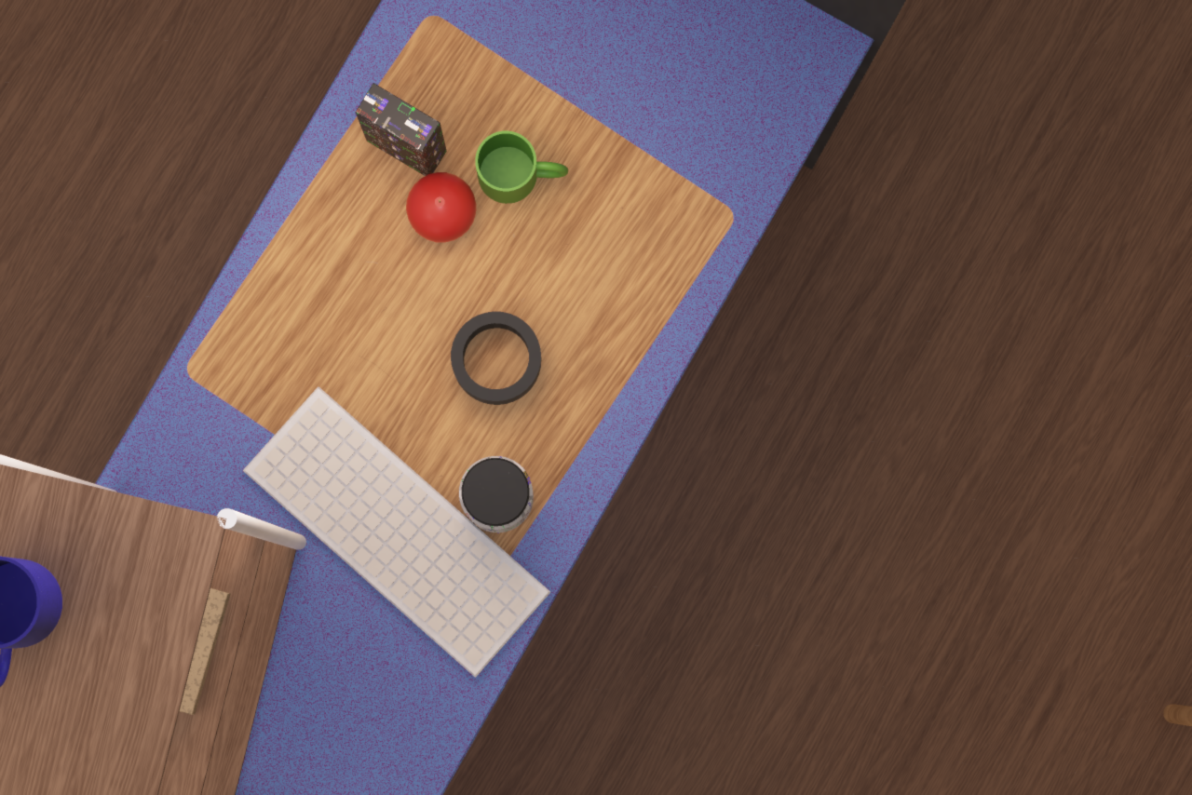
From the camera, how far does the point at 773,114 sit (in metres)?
2.974

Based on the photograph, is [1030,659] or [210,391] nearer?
[210,391]

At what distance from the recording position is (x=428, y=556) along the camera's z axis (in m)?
2.904

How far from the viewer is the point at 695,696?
3.731 m

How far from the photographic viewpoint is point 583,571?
374.5 centimetres

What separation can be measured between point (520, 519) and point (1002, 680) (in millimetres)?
1178

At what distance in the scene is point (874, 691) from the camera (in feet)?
12.256

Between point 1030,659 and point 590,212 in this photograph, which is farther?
point 1030,659

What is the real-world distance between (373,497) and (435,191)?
35.8cm

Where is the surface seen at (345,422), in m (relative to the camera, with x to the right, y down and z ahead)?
(-0.289, 0.028, 2.917)

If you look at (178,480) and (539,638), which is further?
(539,638)

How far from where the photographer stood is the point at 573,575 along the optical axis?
12.285 ft

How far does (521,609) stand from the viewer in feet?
9.516

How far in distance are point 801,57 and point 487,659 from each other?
0.794 metres

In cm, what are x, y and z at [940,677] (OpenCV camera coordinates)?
(50.8, 41.3, 373.9)

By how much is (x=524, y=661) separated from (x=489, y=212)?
38.66 inches

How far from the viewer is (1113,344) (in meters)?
3.788
